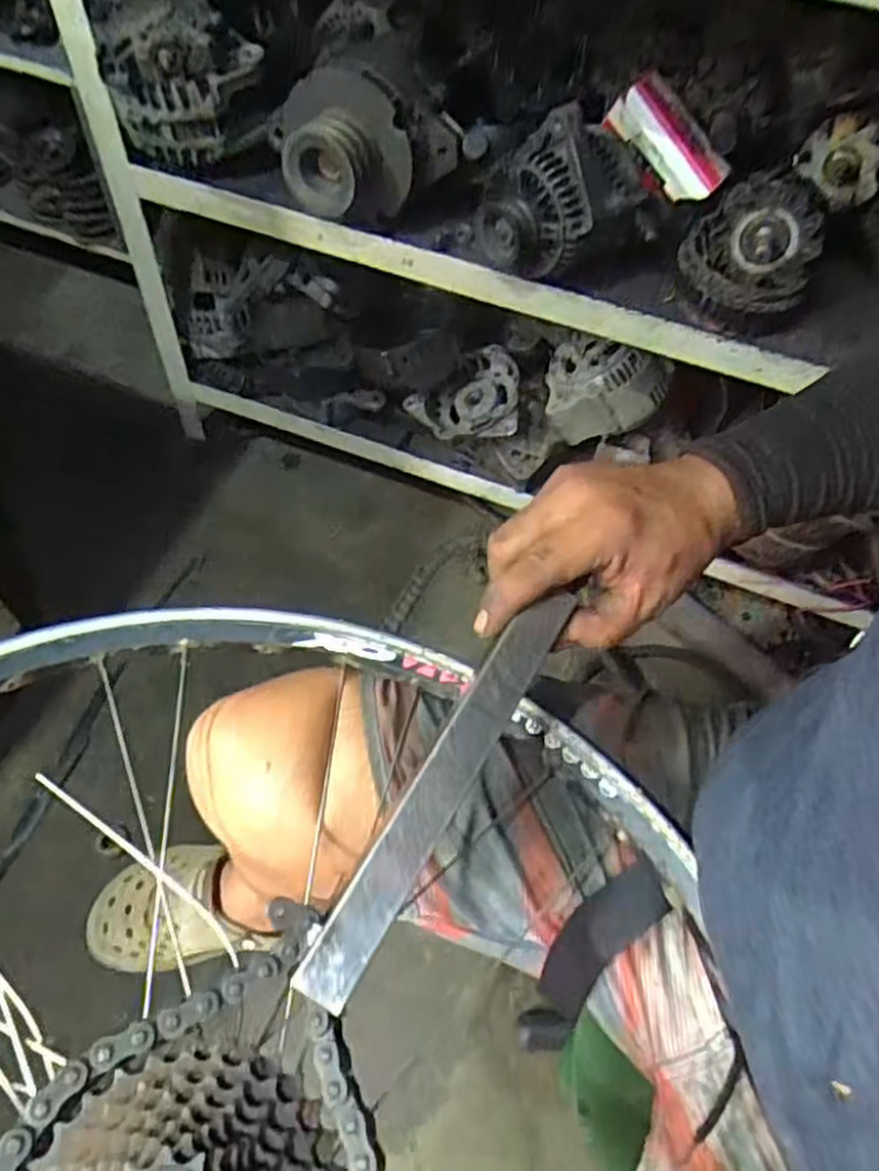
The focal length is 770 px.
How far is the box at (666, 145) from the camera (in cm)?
77.2
